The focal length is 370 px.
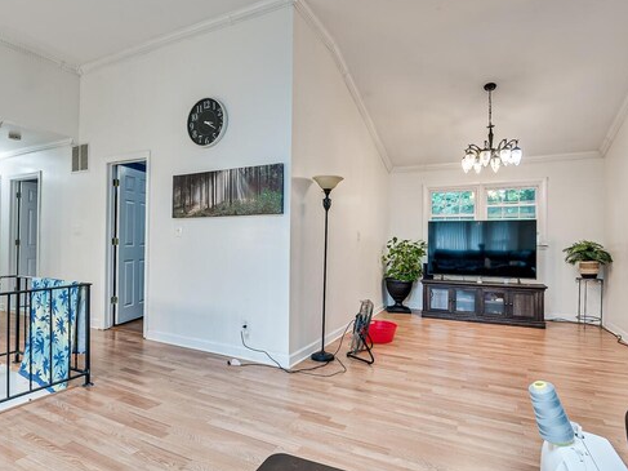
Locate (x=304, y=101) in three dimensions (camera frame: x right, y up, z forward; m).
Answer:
(-0.09, 1.29, 3.57)

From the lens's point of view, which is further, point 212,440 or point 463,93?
point 463,93

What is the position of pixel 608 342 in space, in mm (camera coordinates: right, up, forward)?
(3447, -1258, 4449)

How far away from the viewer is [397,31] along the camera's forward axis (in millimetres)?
3753

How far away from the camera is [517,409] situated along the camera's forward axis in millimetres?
2583

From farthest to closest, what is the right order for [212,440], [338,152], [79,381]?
[338,152] → [79,381] → [212,440]

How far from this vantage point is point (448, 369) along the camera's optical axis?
11.1 ft

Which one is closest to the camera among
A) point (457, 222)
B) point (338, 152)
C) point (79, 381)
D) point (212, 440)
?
point (212, 440)

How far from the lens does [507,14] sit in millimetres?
3445

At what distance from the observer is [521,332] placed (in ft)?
16.3

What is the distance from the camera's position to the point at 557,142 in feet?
18.0

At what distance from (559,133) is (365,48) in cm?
316

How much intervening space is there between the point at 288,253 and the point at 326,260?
0.77 m

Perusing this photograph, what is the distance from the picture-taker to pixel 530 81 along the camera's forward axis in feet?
14.1

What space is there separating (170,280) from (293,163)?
187cm

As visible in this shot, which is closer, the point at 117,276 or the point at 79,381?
the point at 79,381

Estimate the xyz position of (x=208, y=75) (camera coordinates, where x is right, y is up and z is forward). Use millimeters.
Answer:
(-1091, 1641, 3770)

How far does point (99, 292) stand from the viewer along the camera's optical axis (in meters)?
4.44

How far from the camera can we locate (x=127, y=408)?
247cm

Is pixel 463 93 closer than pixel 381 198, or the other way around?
pixel 463 93

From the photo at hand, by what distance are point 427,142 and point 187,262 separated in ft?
13.2

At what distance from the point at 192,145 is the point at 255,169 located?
89 centimetres

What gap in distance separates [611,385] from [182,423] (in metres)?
3.34
